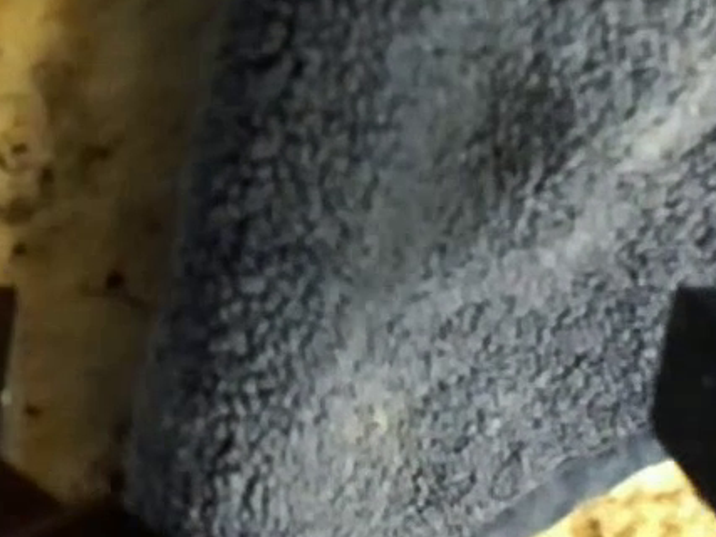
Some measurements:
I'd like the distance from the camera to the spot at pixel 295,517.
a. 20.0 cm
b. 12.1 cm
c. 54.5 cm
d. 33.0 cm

a

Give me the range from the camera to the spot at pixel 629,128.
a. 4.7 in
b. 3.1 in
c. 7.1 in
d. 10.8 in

c

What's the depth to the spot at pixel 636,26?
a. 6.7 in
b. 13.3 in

a

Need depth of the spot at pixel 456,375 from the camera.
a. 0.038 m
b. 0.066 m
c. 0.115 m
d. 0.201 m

d

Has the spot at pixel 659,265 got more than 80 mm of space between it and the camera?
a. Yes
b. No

a

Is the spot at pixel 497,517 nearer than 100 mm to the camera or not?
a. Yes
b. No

b

